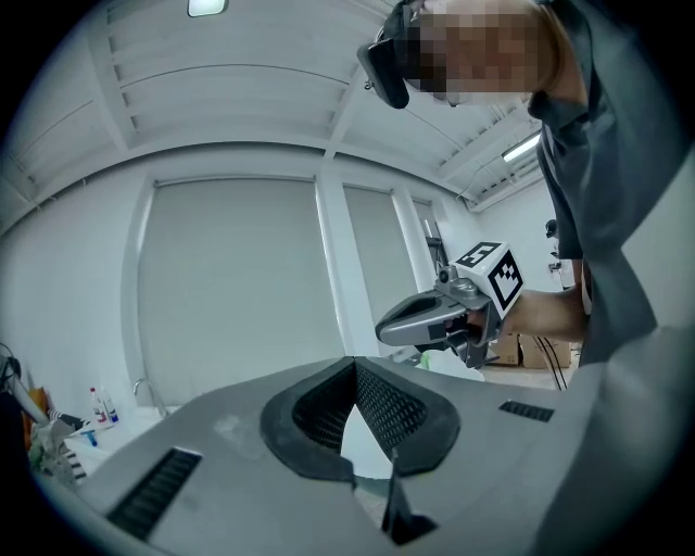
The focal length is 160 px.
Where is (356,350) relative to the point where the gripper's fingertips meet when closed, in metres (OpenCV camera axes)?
(0.052, 0.492, 1.034)

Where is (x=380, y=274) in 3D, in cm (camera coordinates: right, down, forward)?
(31.2, -2.1, 157.7)

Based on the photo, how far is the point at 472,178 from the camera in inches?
83.65

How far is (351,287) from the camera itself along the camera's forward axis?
4.073 ft

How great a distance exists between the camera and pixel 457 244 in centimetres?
206.6

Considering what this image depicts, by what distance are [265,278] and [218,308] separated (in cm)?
40.4

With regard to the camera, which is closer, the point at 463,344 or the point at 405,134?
the point at 463,344

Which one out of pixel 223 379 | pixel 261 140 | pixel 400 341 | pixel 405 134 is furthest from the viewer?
pixel 405 134

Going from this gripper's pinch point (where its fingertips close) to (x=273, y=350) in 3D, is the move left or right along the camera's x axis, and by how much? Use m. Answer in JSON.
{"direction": "left", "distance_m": 0.550}

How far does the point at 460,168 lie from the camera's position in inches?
68.27

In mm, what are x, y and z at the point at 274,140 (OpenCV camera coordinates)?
(-634, -1160, 1088)

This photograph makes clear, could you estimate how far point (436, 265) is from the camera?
7.048 feet

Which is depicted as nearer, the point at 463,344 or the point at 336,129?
the point at 463,344

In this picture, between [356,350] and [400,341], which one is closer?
[400,341]

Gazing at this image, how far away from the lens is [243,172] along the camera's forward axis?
3.950 ft

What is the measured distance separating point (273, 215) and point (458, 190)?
2.800 meters

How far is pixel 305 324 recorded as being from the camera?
1.197 m

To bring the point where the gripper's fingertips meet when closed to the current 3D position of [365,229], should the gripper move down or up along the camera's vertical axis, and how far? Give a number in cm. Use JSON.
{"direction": "up", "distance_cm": 52.8}

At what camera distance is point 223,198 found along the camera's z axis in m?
1.115

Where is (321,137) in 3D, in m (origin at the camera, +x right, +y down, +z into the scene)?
(-0.241, -1.258, 1.208)

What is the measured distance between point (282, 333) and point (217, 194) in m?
1.291

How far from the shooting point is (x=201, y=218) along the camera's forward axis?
1.012 metres

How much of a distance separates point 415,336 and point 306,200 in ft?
5.112

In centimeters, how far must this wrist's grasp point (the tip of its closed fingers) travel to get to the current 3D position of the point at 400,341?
8.5

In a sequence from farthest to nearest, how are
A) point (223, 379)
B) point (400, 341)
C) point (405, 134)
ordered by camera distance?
point (405, 134) > point (223, 379) > point (400, 341)

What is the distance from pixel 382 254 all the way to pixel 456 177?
6.415ft

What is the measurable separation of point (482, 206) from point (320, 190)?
10.252 feet
